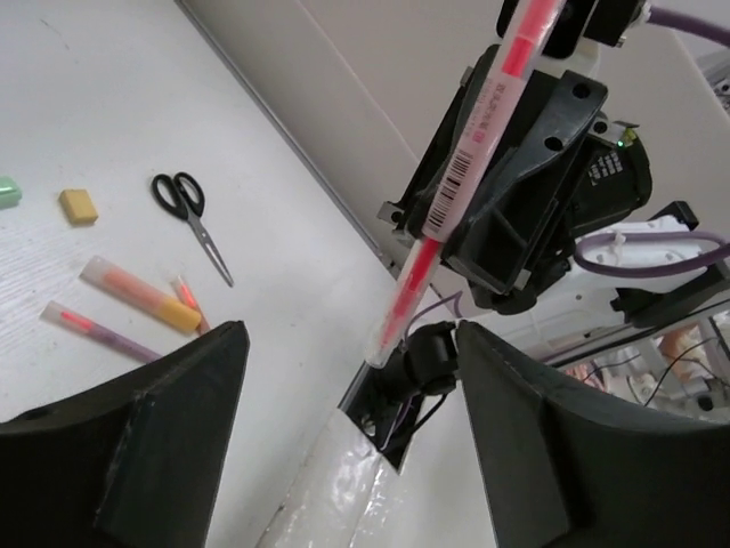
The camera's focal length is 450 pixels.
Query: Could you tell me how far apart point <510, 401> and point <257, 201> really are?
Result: 604 mm.
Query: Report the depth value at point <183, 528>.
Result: 99 mm.
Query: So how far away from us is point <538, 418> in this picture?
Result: 78 mm.
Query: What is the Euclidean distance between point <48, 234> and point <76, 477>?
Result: 438 mm.
